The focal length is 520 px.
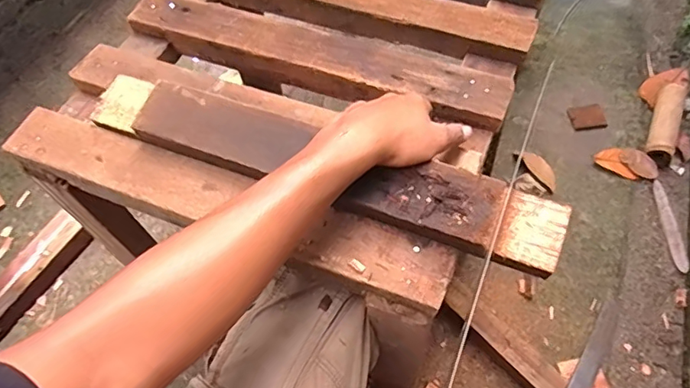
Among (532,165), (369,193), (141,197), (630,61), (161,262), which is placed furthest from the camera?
(630,61)

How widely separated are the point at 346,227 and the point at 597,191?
2.258 feet

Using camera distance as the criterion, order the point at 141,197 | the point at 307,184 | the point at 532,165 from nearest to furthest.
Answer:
the point at 307,184
the point at 141,197
the point at 532,165

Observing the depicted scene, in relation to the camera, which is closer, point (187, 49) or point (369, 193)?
point (369, 193)

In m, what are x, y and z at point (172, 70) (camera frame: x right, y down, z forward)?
(-0.193, -0.138, 0.577)

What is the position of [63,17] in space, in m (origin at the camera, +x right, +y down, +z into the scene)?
(-0.725, -0.455, 1.328)

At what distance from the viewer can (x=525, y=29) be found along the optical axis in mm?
582

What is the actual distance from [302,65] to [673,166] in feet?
2.68

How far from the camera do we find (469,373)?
0.81 m

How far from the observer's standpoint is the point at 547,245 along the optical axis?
16.22 inches

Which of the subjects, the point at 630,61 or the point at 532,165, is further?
the point at 630,61

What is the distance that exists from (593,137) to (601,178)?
99 millimetres

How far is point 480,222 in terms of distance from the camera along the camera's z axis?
414 mm

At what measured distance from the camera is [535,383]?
2.422 ft

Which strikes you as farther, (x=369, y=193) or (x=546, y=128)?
(x=546, y=128)

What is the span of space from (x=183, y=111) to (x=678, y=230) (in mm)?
883

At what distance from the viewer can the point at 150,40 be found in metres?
0.63

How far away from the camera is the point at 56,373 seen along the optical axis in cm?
28.3

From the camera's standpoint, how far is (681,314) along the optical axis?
2.754 feet

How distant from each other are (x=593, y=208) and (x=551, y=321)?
238 millimetres

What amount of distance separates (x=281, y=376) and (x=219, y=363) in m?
0.06

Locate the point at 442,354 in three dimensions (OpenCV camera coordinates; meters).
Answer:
(0.154, 0.255, 0.818)

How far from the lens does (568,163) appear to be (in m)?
1.00
